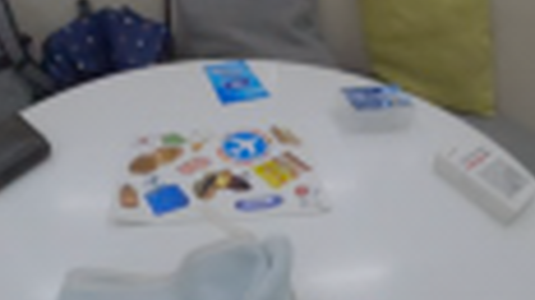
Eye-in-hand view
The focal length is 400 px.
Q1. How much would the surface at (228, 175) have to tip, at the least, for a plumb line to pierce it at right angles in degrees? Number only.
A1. 1

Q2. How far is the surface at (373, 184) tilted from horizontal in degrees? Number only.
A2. 0

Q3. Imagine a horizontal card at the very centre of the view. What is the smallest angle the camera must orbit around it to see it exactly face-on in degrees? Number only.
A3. 54

